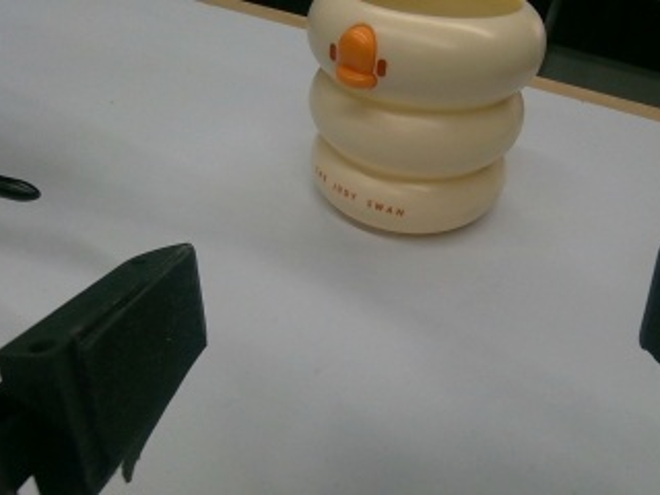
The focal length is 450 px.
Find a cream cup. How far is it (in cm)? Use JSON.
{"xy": [423, 54], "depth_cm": 15.9}
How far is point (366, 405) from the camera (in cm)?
15.3
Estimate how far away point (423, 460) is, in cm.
14.1
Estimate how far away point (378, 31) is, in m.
0.16
